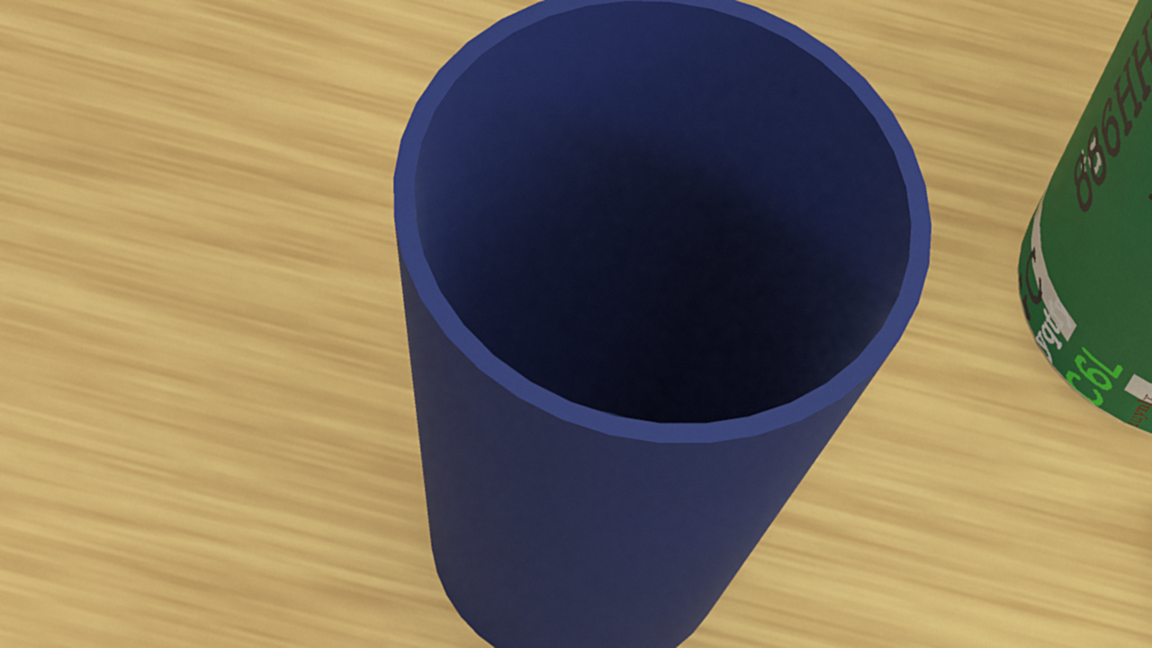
the cup at (639, 292) camera distance:
43.5 centimeters
point (496, 243) camera distance:
41.2 centimeters
point (1021, 355) camera distance:
48.6 centimeters
point (885, 357) camera distance:
35.0 centimeters
point (905, 472) camera distance:
47.0 centimeters
